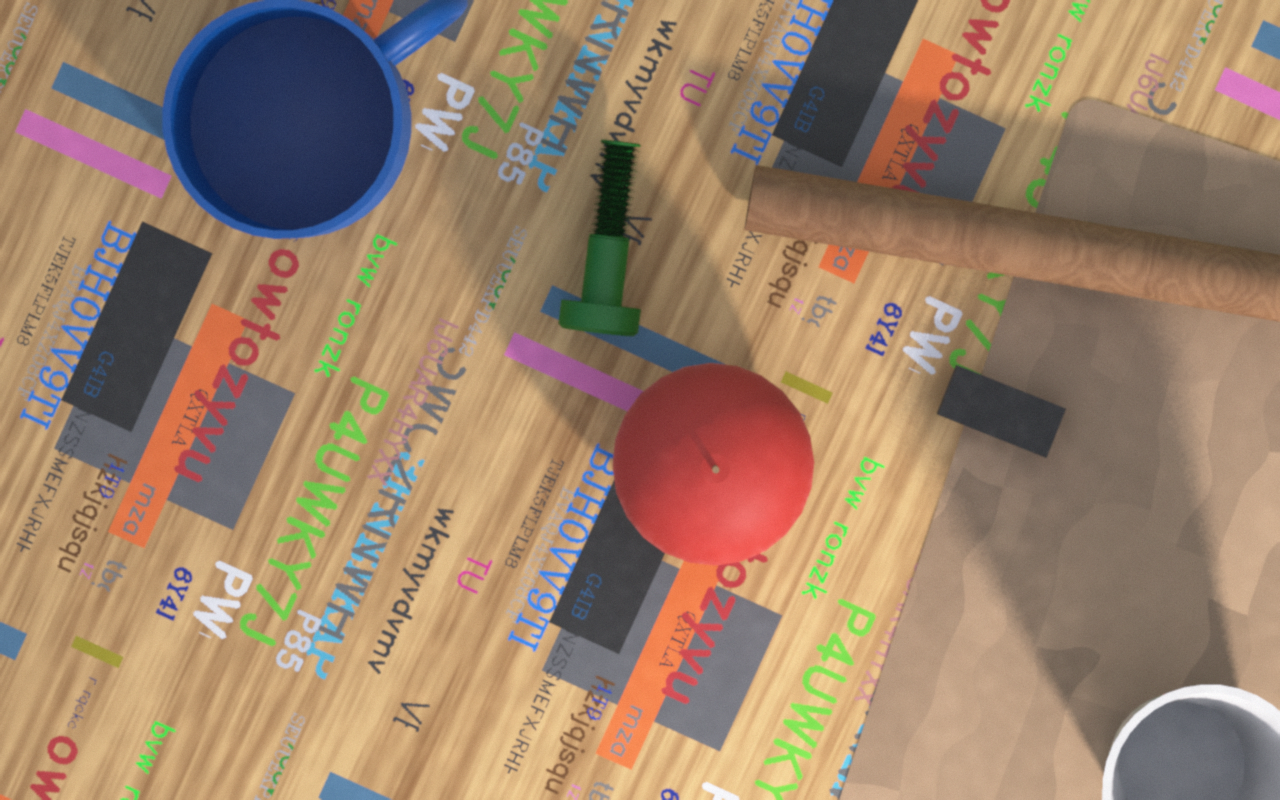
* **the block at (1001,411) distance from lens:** 197 cm
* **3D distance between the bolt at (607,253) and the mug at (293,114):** 13 cm
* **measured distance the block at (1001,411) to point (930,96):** 12 cm
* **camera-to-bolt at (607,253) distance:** 196 cm
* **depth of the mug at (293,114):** 197 cm
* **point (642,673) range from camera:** 199 cm
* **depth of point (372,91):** 197 cm
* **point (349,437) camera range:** 198 cm
